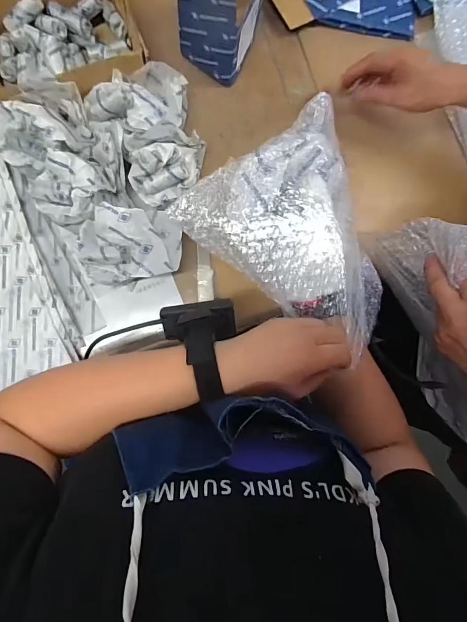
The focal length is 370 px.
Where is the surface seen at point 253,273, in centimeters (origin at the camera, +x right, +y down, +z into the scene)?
(1.9, -3.5, 34.4)

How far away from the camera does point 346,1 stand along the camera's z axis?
0.56 m

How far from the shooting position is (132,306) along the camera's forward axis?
53.3 centimetres

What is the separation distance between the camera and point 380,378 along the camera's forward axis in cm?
38.2

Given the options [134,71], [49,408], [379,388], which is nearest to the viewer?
[49,408]

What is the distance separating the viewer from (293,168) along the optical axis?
33.6 centimetres

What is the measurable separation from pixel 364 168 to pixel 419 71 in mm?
165

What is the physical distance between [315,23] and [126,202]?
16.11 inches

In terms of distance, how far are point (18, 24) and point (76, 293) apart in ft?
1.21

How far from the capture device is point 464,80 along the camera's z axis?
44.5 cm

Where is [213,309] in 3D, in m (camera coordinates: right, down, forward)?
(-0.019, -0.001, 0.339)

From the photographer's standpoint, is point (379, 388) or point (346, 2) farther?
point (346, 2)

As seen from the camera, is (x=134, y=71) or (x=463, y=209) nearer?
(x=134, y=71)

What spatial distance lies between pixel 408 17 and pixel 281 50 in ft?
0.71

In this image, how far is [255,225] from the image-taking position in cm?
33.6

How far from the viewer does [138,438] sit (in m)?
0.27

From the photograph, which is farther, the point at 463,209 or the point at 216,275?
the point at 463,209

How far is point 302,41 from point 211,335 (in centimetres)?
52.8

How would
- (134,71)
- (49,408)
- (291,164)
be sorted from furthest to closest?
1. (134,71)
2. (291,164)
3. (49,408)

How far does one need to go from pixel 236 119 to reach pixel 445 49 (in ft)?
1.17

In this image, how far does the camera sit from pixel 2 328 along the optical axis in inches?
19.38

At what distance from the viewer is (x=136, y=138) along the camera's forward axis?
0.48m

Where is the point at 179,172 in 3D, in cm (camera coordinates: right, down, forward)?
(-6.9, -17.6, 46.4)
